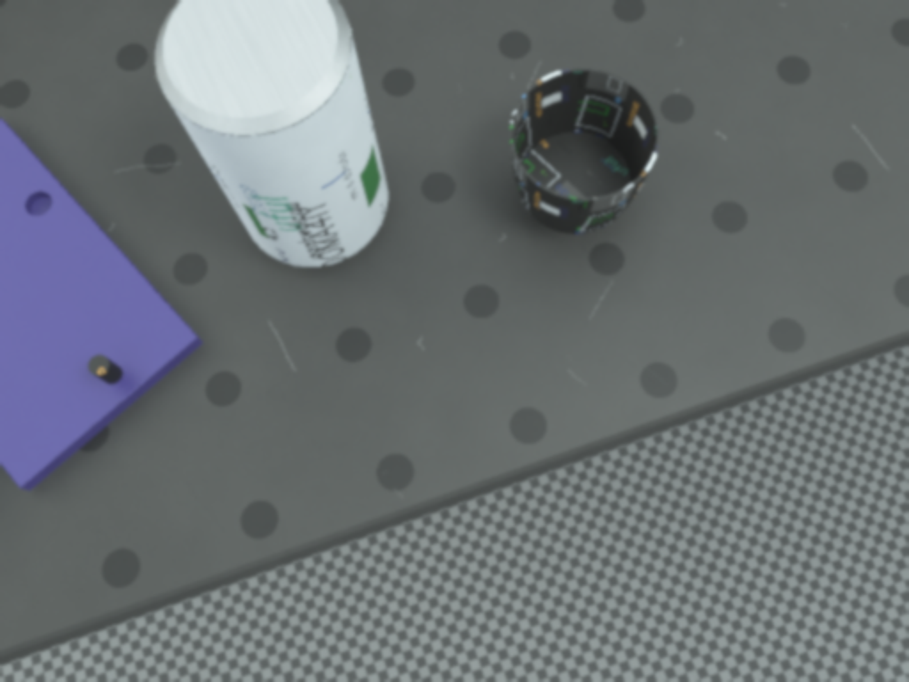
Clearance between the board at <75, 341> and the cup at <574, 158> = 6.0 inches
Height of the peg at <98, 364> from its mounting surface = 0.6 inches
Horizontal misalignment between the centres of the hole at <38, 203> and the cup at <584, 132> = 9.6 inches
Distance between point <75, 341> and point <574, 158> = 9.2 inches
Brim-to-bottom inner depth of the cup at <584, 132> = 1.7 inches
